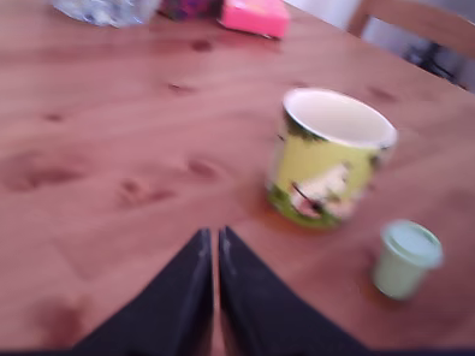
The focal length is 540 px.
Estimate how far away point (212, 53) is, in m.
0.684
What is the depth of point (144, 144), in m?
0.465
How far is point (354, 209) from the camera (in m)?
0.442
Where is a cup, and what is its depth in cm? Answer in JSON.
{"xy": [336, 141], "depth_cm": 36.8}
